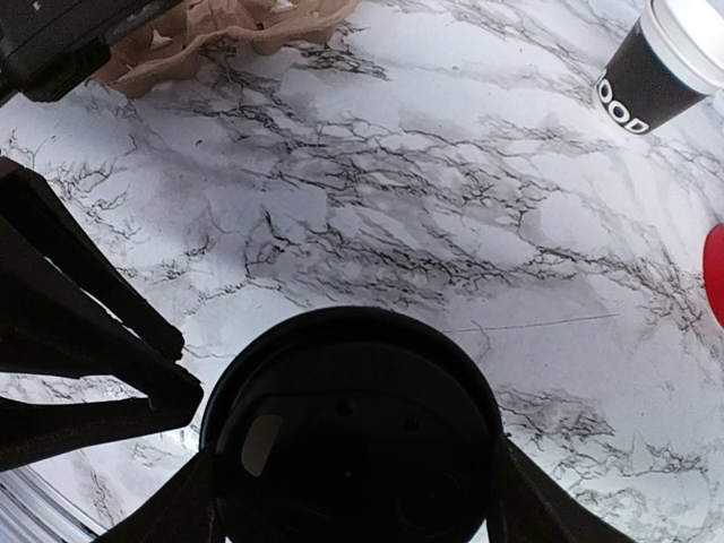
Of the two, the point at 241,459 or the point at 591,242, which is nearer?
the point at 241,459

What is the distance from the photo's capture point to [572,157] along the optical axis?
10.24 inches

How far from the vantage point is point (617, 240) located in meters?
0.25

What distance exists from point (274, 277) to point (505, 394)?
0.16 m

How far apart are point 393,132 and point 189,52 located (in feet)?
0.49

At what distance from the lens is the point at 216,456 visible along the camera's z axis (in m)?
0.09

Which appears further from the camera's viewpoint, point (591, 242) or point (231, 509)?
point (591, 242)

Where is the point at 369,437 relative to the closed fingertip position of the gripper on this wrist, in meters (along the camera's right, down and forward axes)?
(0.003, -0.007, 0.003)

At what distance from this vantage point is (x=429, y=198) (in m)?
0.25

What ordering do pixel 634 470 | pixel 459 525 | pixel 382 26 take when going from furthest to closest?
pixel 382 26 > pixel 634 470 > pixel 459 525

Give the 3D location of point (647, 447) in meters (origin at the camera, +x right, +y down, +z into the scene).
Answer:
(0.225, 0.137, 0.217)

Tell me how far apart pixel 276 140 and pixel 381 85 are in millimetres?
88

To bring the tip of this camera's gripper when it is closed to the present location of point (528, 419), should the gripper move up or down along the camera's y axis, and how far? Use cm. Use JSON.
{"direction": "down", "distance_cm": 4.5}

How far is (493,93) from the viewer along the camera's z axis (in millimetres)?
268

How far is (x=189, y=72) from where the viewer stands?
0.834 feet

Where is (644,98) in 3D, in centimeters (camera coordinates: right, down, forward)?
(22.1, -12.8, 21.9)

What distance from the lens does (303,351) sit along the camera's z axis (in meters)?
0.10

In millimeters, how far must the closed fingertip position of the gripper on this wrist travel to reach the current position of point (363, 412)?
15

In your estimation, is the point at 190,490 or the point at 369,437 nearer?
the point at 190,490

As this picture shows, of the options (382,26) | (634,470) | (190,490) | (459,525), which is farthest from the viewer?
(382,26)

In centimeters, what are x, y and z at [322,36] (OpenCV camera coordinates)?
(-2.3, -17.7, 26.4)

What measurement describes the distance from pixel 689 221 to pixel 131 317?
0.40 meters

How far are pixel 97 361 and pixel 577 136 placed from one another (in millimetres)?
330

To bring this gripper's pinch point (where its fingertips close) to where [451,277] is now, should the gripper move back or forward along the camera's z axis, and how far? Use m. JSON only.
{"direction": "forward", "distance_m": 0.144}

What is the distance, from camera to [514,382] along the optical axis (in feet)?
0.74

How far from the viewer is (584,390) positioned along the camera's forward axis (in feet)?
0.74

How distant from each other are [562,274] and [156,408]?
0.817 feet
